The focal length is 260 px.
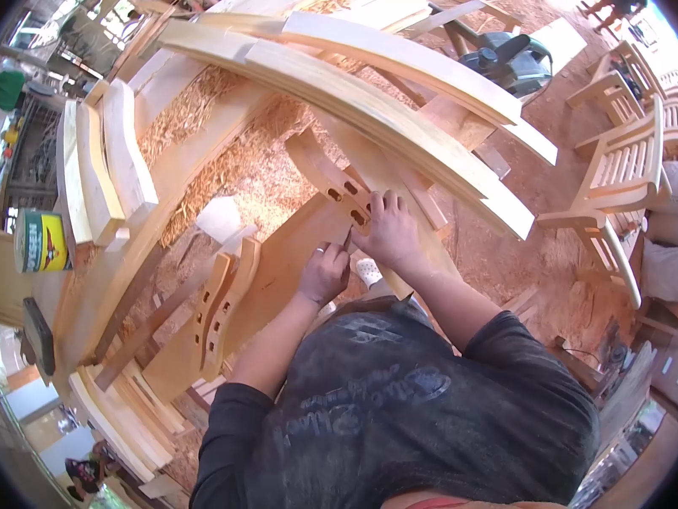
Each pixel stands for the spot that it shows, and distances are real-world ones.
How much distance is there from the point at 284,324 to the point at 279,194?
990mm

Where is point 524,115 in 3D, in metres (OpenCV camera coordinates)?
(1.169, -0.865, 1.151)

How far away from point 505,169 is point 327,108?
1.451 ft

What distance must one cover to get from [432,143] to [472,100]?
0.582 ft

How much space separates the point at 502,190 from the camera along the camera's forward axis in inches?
18.00

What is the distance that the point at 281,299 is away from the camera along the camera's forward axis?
58.2cm

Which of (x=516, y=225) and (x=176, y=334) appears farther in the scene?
(x=176, y=334)

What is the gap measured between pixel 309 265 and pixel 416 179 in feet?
0.91

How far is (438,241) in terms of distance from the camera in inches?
20.16

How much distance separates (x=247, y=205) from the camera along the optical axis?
50.25 inches

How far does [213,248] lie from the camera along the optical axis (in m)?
1.41

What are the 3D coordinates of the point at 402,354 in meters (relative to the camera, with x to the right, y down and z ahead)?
(0.072, 0.115, 0.279)

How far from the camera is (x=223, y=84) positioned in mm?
442

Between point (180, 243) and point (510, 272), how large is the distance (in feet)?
6.96

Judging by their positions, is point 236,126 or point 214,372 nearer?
point 236,126

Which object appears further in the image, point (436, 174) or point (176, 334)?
point (176, 334)

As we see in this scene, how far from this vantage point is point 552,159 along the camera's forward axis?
484mm

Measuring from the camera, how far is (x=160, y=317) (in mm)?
730

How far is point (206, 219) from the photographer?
111.2cm

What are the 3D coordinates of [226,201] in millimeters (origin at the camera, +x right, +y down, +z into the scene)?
(-580, -268, 1230)

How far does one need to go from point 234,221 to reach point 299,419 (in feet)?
3.63
